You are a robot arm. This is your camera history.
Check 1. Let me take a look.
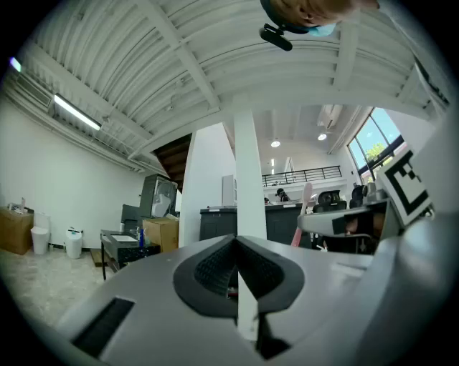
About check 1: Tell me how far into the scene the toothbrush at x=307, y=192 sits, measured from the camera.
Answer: about 15 cm
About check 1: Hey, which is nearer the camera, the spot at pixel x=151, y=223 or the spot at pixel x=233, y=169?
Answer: the spot at pixel x=151, y=223
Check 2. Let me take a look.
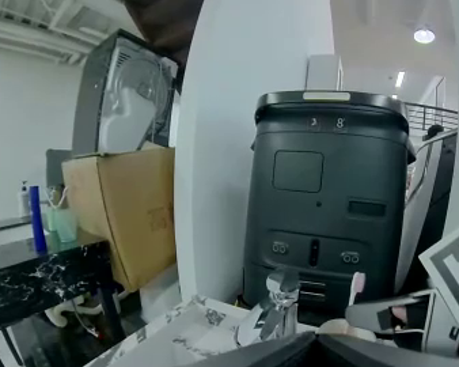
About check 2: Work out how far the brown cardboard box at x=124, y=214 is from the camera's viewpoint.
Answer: about 69 cm
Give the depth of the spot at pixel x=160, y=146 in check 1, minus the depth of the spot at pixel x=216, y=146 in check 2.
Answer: 127 cm
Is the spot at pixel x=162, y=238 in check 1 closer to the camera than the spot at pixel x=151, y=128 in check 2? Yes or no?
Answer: yes
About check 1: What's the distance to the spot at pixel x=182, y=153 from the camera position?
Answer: about 243 cm
